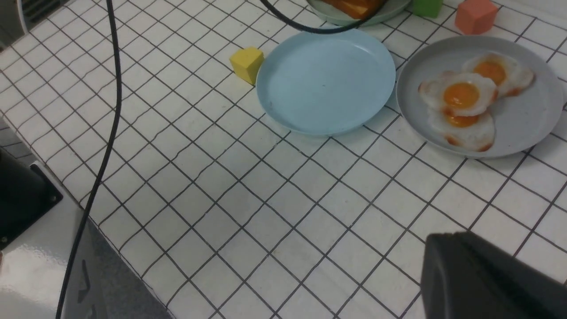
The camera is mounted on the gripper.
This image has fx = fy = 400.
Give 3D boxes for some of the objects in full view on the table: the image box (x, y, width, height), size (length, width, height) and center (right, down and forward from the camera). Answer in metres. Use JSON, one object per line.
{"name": "gray plate", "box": [396, 36, 167, 122], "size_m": [0.181, 0.173, 0.017], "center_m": [0.239, -0.083, 0.496]}
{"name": "yellow block", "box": [229, 47, 35, 38], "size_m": [0.039, 0.038, 0.035], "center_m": [-0.049, -0.134, 0.580]}

